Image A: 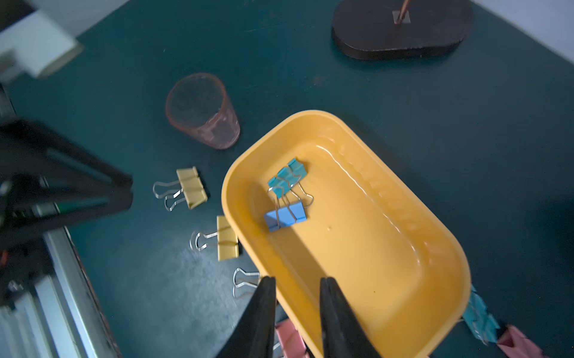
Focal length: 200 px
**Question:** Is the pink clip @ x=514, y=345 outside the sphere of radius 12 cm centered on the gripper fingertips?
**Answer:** Yes

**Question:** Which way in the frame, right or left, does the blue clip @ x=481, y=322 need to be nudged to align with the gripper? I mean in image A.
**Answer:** Left

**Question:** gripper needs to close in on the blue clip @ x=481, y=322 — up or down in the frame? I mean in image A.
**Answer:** Down

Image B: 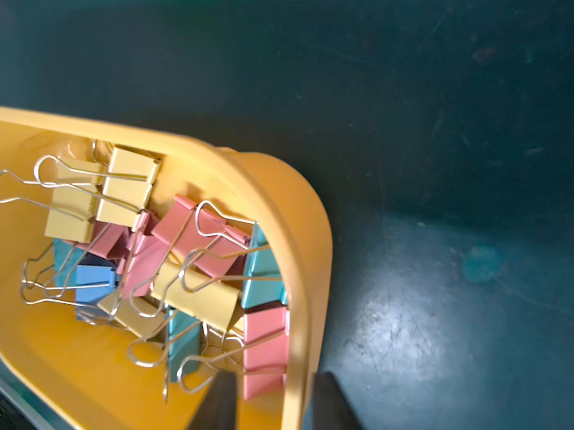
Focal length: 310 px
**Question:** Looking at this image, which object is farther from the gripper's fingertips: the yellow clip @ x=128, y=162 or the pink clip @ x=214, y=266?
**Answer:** The yellow clip

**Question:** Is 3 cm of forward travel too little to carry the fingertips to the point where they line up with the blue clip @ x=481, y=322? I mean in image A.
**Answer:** Yes

